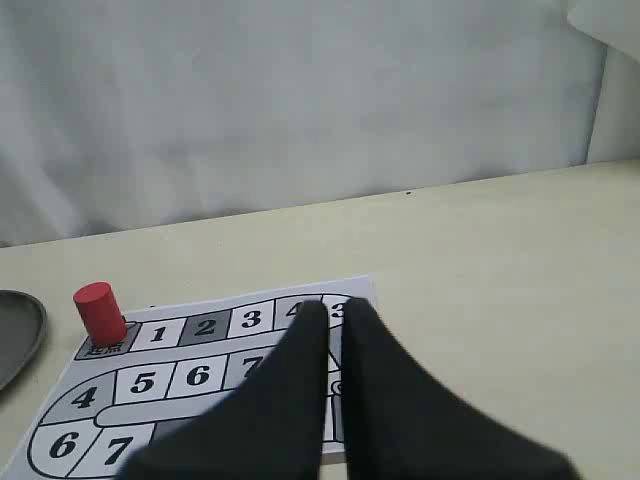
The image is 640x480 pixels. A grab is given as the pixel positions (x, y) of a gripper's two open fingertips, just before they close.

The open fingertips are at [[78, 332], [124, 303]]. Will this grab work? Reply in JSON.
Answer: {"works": true}

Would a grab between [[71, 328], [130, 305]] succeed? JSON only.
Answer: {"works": true}

